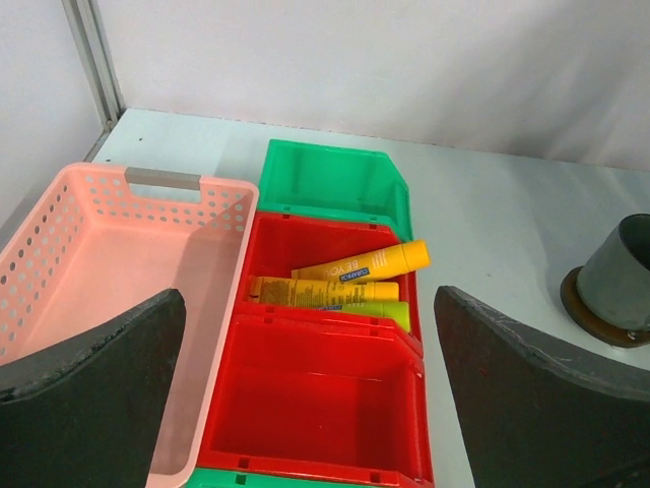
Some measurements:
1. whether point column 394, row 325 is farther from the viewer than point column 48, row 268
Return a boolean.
false
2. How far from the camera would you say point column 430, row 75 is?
about 24.5 inches
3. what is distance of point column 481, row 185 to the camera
about 24.9 inches
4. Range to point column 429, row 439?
about 13.8 inches
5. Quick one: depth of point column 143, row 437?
about 4.4 inches
